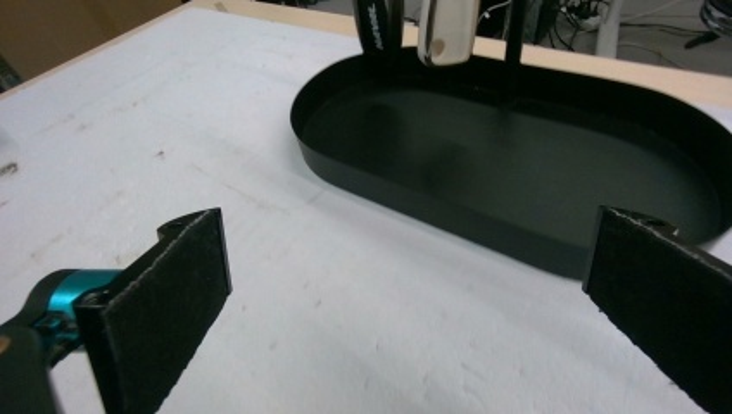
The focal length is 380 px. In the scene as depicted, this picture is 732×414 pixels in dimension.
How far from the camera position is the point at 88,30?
1.510 m

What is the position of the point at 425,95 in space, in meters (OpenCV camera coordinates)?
(0.053, -0.098, 0.332)

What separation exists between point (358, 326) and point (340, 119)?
7.43 inches

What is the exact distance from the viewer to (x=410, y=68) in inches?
13.64

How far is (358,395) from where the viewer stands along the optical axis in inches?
7.00

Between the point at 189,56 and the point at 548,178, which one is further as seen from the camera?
the point at 189,56

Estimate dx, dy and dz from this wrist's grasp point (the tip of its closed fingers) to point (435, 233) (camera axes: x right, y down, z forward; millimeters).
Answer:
(35, 11, 123)

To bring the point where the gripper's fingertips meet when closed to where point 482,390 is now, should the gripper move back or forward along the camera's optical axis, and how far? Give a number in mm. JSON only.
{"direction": "forward", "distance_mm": 59}

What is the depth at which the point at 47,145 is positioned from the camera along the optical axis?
37.3cm

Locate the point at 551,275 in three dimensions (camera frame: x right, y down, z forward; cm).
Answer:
(10.2, 3.8, 20.6)

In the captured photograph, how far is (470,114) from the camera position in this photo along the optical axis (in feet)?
1.001

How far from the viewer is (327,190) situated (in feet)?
0.898

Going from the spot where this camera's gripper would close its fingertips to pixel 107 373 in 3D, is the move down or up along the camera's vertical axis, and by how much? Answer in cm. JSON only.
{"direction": "down", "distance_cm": 1.9}

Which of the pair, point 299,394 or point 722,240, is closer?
point 299,394

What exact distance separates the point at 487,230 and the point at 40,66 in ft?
6.224

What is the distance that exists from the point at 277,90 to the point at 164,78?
0.521ft

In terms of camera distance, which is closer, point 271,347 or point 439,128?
point 271,347

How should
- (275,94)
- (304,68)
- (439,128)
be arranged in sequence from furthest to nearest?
(304,68), (275,94), (439,128)

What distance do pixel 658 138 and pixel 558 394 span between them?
19.9 centimetres

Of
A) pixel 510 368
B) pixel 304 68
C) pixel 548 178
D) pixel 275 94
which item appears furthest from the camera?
pixel 304 68

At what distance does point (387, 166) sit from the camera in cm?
28.0

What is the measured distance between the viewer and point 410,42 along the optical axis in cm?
43.8

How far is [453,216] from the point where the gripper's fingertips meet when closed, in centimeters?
11.5

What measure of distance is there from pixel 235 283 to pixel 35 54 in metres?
1.787

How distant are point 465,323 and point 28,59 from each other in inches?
74.83

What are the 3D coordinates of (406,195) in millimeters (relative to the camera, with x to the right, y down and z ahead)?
(25, -7, 230)

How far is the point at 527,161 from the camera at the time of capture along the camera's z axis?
0.263 meters
